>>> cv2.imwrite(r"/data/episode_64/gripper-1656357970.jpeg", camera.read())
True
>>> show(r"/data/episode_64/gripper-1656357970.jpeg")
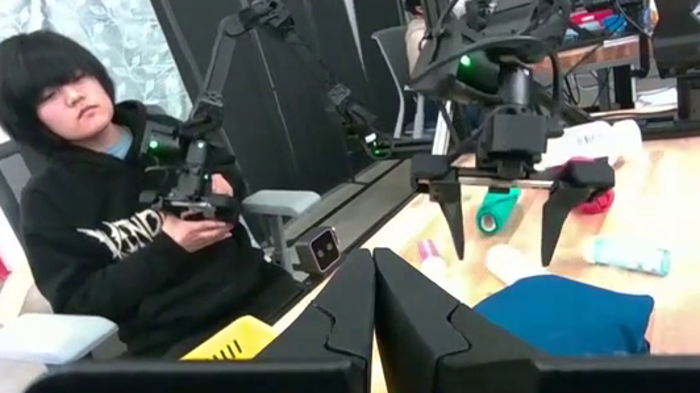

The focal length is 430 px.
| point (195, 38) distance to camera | 2.6m |
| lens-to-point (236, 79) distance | 2.8m |
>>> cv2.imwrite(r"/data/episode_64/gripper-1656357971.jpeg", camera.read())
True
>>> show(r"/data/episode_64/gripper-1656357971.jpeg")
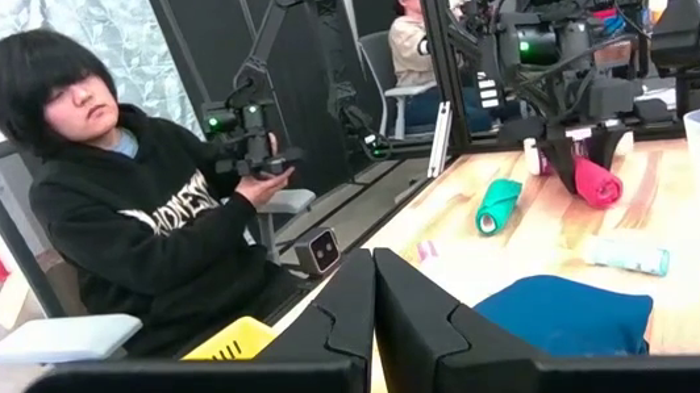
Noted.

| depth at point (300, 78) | 3.2m |
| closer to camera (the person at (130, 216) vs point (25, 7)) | the person at (130, 216) |
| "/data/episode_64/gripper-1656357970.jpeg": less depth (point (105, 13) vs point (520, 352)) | point (520, 352) |
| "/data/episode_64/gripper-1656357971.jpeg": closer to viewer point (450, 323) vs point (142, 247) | point (450, 323) |
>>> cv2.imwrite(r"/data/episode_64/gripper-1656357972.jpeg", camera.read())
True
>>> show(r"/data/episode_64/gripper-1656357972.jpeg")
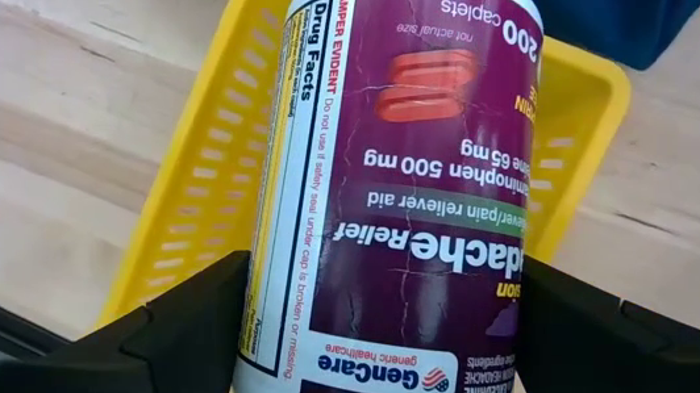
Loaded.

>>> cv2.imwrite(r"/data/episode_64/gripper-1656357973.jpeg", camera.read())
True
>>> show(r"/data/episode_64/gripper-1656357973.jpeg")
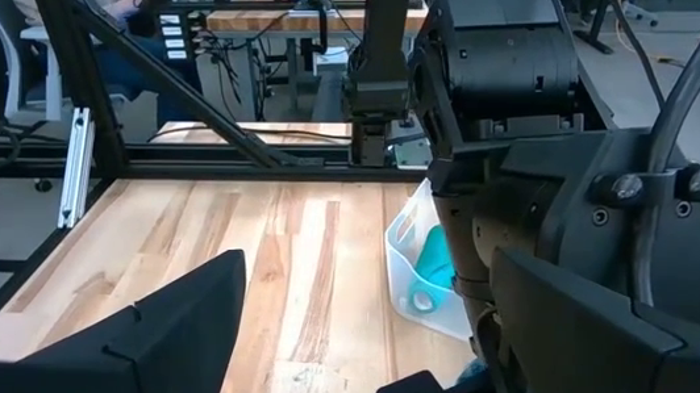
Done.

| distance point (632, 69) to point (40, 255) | 4.2m |
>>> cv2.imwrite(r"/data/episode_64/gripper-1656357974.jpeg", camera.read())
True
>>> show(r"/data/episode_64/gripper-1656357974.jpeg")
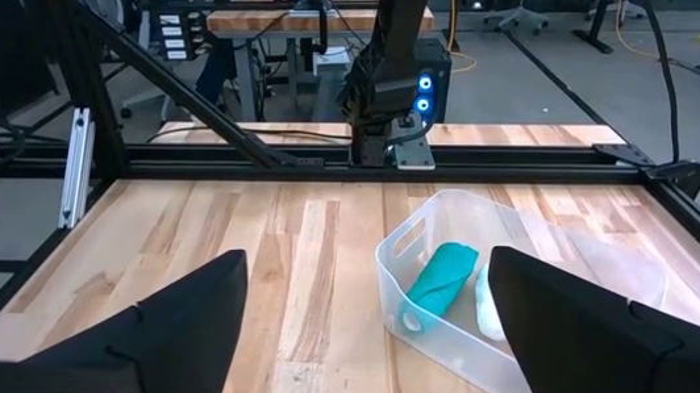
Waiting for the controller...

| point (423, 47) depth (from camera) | 2.3m |
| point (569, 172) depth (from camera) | 0.6m |
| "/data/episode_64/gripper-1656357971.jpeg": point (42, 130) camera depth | 0.7m |
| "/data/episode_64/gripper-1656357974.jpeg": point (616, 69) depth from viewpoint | 3.5m |
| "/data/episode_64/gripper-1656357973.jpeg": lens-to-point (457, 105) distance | 0.2m |
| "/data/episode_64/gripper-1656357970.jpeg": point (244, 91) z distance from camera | 2.9m |
